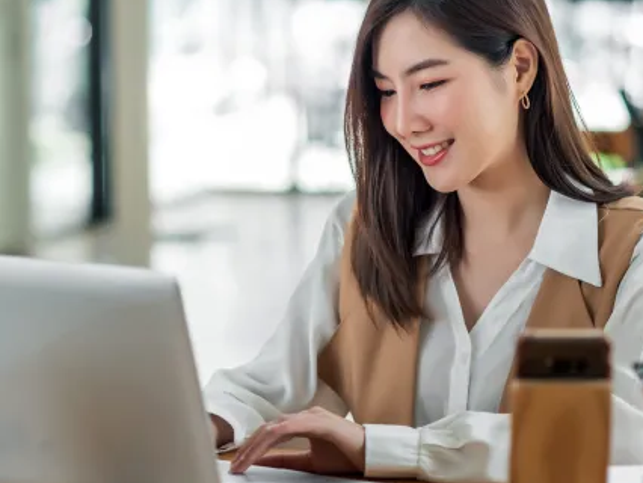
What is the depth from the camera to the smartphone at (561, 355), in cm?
287.1
